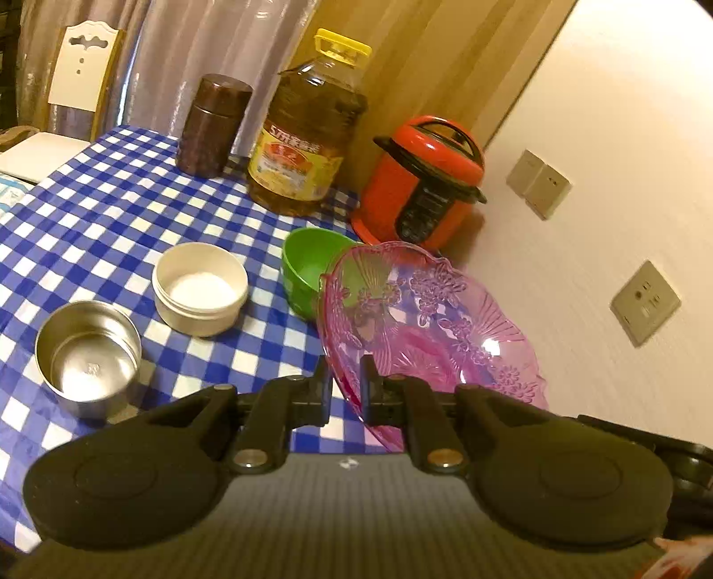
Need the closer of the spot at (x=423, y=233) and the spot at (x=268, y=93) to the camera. spot at (x=423, y=233)
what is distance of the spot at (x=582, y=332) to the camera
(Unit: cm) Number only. 40.0
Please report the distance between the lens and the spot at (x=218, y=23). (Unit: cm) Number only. 106.3
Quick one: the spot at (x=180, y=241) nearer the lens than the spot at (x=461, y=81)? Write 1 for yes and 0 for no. 1
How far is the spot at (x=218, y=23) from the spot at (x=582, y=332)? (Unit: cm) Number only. 167.4
